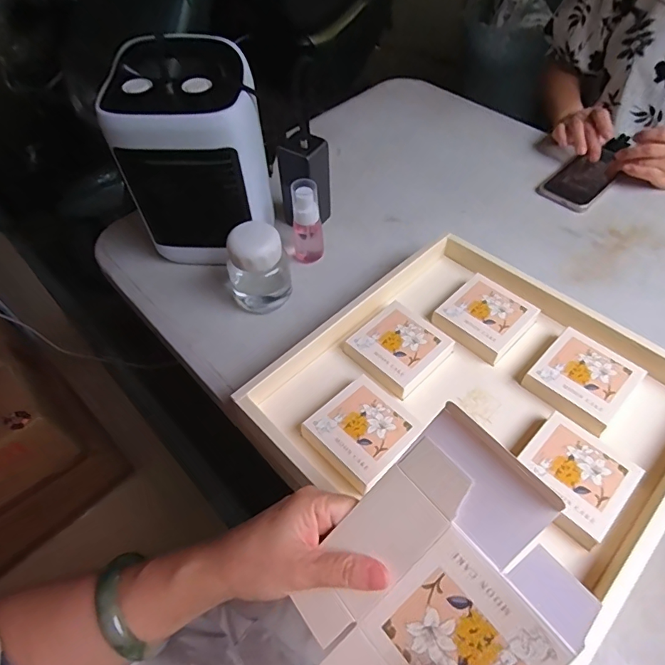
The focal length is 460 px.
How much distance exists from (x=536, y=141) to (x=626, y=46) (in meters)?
0.191

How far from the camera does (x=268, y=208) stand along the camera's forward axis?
25.92 inches

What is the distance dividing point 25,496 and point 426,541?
1.002 metres

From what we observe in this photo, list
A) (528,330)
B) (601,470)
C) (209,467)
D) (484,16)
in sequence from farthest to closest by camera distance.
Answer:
(484,16) > (209,467) > (528,330) > (601,470)

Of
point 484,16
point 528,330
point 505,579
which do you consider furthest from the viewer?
point 484,16

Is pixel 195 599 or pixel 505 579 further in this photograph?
pixel 195 599

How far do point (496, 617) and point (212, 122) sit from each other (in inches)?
19.76

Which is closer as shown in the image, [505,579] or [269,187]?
[505,579]

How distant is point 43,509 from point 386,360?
0.955 meters

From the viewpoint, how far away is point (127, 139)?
19.26 inches

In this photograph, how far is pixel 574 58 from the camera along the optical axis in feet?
2.771

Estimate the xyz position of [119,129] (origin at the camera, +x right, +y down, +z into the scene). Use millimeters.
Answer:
(-223, -212, 478)

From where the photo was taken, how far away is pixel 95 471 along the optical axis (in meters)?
1.054

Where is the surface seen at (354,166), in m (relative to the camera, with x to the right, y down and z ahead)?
(0.039, -0.287, 0.793)

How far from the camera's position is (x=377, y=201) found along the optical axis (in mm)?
732

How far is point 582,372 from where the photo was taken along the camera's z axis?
0.463 m

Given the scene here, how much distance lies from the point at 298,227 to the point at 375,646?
1.551 ft

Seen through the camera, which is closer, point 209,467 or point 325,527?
point 325,527

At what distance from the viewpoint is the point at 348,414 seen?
43.7 centimetres

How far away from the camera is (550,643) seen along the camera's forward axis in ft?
0.776

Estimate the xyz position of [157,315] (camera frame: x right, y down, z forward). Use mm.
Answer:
(-232, -23, 606)

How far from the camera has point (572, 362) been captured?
47.0cm

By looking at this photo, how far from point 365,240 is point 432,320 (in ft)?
0.645
